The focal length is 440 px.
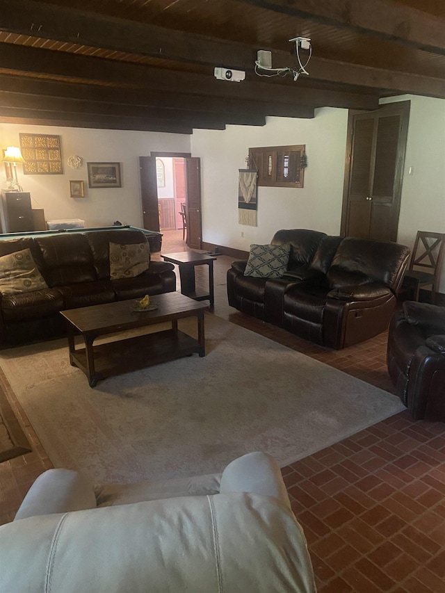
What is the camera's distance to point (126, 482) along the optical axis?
2395 mm

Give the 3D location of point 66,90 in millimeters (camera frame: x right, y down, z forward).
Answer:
(-1710, -2262, 4781)

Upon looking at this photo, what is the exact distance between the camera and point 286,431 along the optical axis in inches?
114

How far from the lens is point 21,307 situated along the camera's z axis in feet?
13.7

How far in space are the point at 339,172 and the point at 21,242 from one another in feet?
14.8

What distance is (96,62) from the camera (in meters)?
3.96

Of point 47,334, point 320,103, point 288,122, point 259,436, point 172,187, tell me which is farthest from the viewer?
point 172,187

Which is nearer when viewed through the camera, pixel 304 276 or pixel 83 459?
pixel 83 459

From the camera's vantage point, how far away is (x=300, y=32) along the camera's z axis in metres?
3.06

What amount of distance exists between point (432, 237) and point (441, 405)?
3.19 metres

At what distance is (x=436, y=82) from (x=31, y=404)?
4.90 meters

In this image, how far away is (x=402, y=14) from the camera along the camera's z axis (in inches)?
107

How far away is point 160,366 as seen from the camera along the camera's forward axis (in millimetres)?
3900

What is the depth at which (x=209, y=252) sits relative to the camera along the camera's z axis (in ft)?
31.7

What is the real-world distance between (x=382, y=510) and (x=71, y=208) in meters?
8.18

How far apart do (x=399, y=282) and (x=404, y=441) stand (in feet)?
6.74

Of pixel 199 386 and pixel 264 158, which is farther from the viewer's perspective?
pixel 264 158

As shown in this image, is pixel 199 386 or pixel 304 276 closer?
pixel 199 386

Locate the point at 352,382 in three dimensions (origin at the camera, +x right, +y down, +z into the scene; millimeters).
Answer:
(1054, 701, 3547)

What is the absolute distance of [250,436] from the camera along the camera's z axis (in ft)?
9.29

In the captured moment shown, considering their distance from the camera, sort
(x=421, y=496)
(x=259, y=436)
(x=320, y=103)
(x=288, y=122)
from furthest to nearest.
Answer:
(x=288, y=122) > (x=320, y=103) > (x=259, y=436) > (x=421, y=496)

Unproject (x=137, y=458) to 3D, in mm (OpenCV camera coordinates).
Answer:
(-512, 974, 2625)

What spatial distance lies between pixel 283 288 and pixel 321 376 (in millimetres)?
1214
